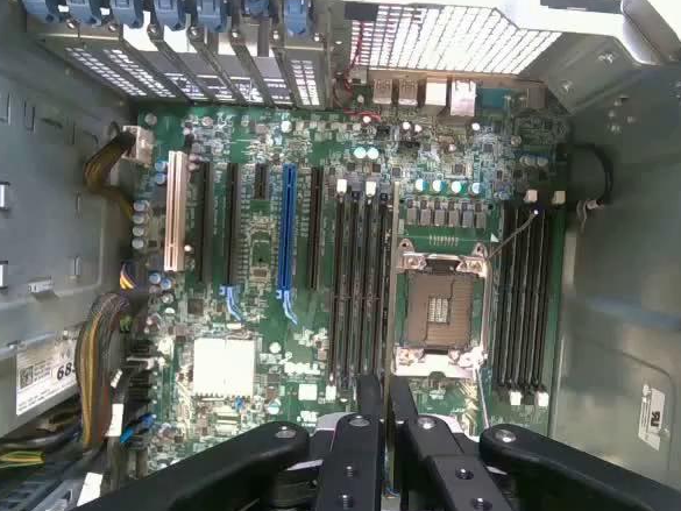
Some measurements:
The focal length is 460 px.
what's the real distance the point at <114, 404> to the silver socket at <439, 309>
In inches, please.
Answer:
Around 9.1 inches, point to point.
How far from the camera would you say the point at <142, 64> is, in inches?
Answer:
I'd estimate 10.4 inches.
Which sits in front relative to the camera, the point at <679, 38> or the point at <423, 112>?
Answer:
The point at <679, 38> is closest.
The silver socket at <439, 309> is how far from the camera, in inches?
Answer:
Roughly 13.4 inches from the viewpoint.
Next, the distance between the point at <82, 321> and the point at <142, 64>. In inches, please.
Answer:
Straight line: 6.4 inches.
